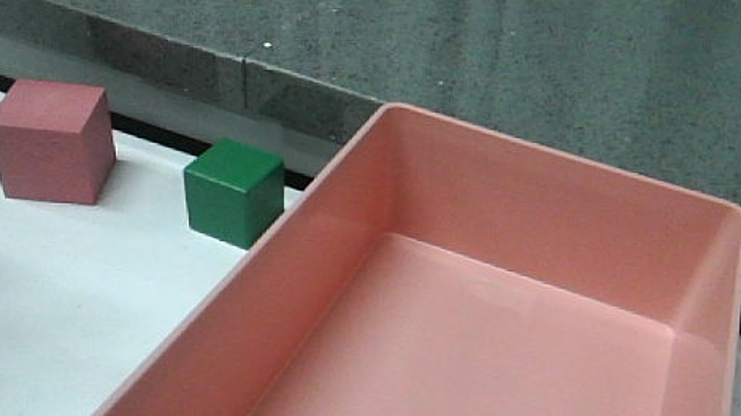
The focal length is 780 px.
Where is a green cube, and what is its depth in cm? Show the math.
Location: (235, 181)
Opposite edges: (217, 238), (248, 146)
Span in pixels = sqrt((248 - 217)^2 + (238 - 146)^2) = 97 px
Real span ≈ 6.6 cm
Depth = focal length * real span / span in pixels = 780 * 6.6 / 97 = 53.1 cm
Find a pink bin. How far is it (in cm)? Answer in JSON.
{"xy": [521, 302], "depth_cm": 52.7}
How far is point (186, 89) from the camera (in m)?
0.564
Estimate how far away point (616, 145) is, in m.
0.521
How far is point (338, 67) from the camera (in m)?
0.545
